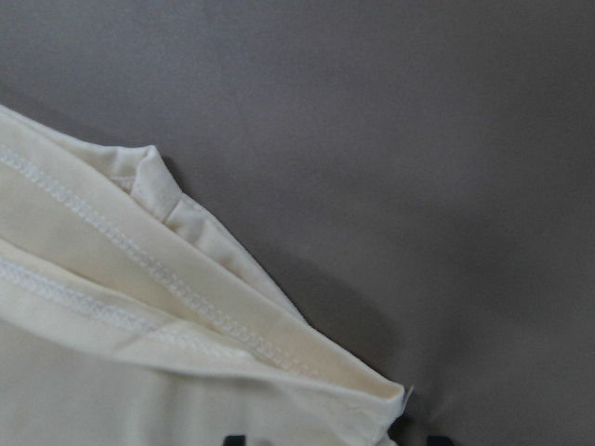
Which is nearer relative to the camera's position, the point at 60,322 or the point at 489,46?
the point at 489,46

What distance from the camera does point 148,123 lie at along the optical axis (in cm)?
15.9

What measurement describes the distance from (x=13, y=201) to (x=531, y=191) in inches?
7.47

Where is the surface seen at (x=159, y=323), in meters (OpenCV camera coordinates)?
(-0.051, 0.038, 0.159)

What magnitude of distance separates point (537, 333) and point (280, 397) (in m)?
0.09

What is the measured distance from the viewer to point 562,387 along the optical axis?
0.452ft

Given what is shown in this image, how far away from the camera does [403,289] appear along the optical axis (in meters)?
0.14

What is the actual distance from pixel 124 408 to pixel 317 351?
7.7 cm

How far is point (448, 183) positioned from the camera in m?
0.14

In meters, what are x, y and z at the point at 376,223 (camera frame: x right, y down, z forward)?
(0.027, 0.001, 0.146)

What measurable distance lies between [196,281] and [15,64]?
11.1 cm

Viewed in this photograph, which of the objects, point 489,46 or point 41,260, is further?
point 41,260

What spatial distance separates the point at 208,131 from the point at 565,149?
120 millimetres

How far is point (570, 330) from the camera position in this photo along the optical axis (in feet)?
0.45

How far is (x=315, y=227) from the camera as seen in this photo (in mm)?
149

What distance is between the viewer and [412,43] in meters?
0.14

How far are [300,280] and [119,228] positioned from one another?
71mm

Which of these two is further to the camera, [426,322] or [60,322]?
[60,322]

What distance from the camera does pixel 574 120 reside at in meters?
0.14

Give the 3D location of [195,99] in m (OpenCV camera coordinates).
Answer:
(-0.037, -0.044, 0.156)

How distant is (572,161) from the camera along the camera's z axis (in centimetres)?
13.7
